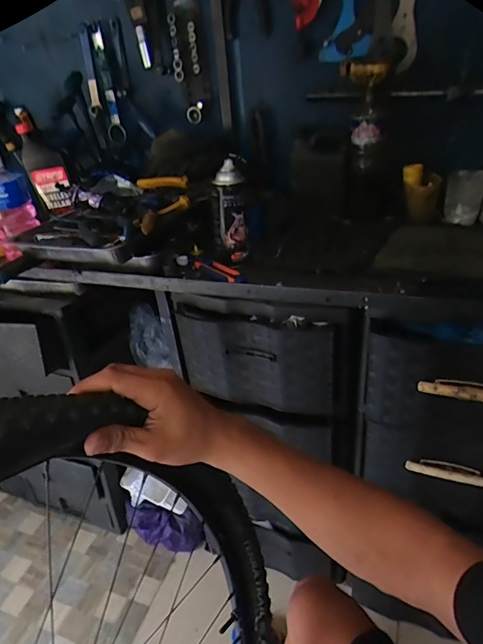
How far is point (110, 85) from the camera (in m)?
1.042
